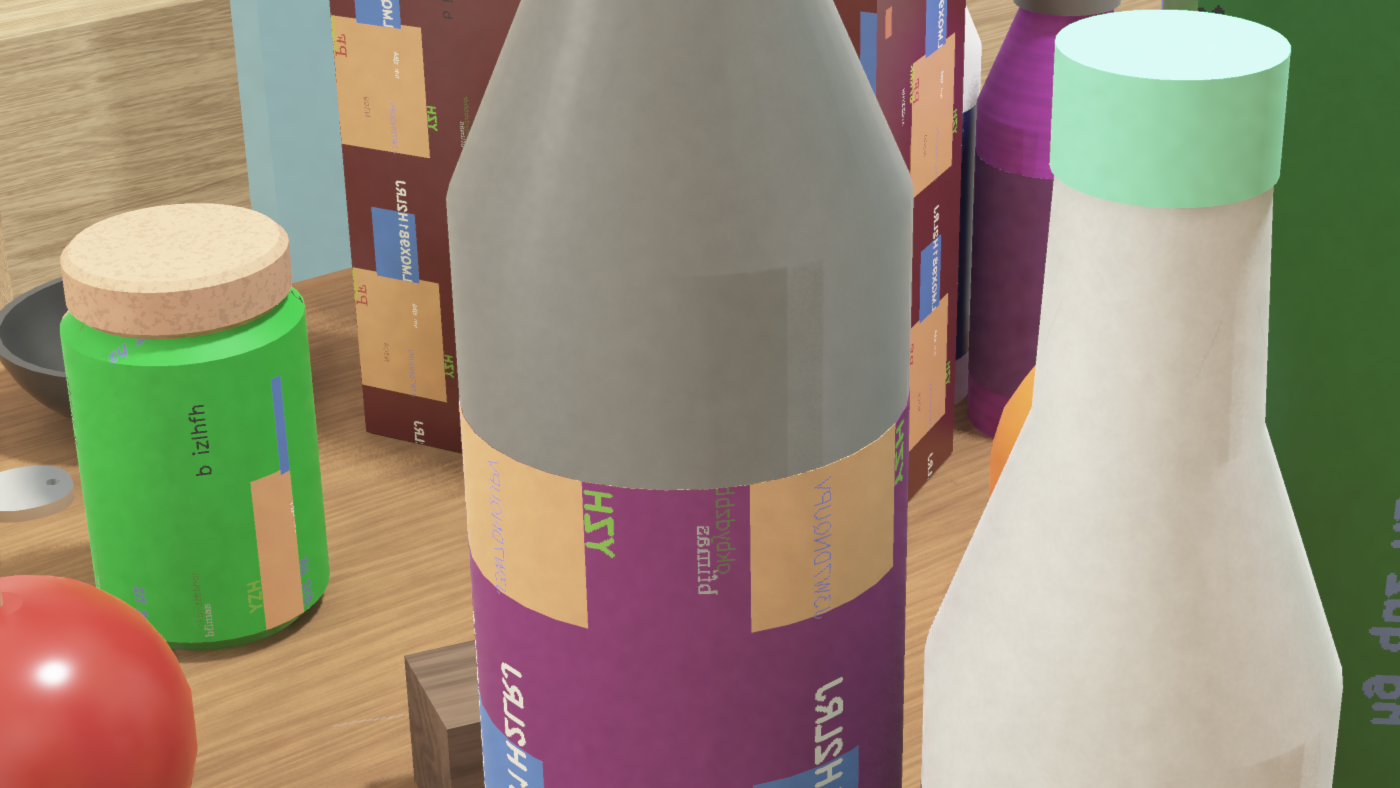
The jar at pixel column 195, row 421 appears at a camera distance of 0.60 m.
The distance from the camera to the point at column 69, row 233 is 2.45 m.
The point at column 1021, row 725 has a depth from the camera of 0.34 m.
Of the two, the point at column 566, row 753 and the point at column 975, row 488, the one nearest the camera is the point at column 566, row 753.
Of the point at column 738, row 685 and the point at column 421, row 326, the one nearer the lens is the point at column 738, row 685.
